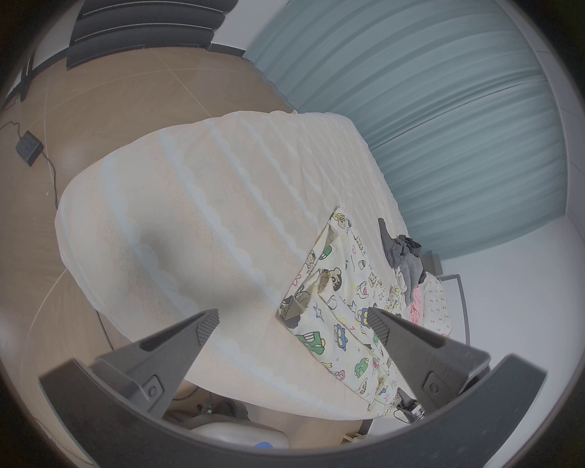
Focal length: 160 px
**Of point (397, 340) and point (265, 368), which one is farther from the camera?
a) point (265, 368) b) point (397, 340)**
a)

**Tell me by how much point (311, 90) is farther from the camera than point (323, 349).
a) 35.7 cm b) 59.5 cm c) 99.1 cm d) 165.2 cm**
c)

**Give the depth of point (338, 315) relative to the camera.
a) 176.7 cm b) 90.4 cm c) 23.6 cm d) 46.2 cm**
c)

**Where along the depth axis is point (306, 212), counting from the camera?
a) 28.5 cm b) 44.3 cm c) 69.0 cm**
a)

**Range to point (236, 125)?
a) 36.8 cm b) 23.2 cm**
b)

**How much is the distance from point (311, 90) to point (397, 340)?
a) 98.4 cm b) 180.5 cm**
b)

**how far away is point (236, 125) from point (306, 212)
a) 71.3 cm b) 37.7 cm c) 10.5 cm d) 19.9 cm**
d)

